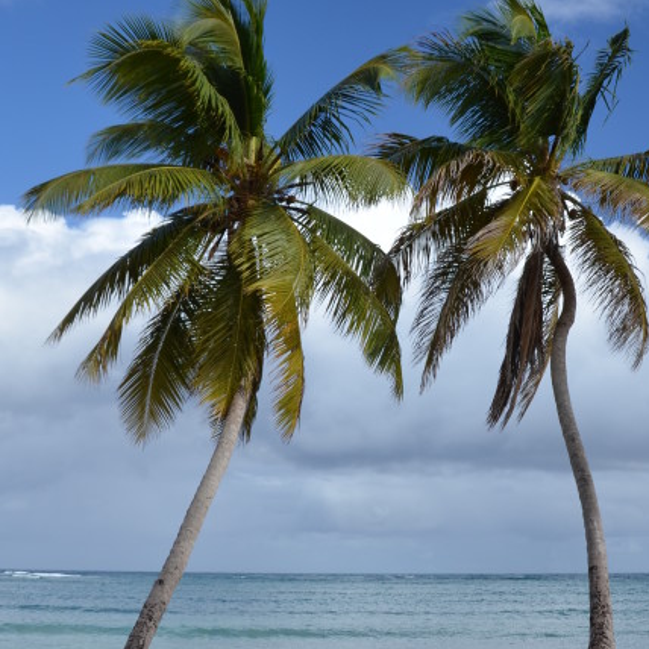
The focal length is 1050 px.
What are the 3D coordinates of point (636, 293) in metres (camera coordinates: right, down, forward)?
(4.33, -0.43, 14.35)

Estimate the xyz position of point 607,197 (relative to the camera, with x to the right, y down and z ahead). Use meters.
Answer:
(3.89, -1.75, 14.25)

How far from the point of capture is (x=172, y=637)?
3511cm

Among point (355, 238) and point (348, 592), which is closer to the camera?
point (355, 238)

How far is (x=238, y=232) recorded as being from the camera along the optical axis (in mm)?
14301

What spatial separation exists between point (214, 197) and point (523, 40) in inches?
205

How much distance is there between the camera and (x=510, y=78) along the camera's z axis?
1475 cm

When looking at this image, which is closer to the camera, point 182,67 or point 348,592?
point 182,67

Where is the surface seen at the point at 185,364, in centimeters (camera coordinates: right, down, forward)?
(-201, 58, 1534)

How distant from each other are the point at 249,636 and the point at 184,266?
24372 mm

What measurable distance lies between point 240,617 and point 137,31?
34070 millimetres

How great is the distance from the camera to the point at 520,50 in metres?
15.4

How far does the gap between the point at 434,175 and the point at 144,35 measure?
4.57m

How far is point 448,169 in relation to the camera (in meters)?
14.0

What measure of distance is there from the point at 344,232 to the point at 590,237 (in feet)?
11.4

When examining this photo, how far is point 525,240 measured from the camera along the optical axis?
13.6 m

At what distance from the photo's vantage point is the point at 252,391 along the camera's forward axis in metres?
15.5

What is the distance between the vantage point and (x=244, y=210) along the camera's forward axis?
14.9 m

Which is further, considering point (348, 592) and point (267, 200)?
point (348, 592)

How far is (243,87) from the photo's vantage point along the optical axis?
1524 centimetres

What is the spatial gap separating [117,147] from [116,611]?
3648 centimetres
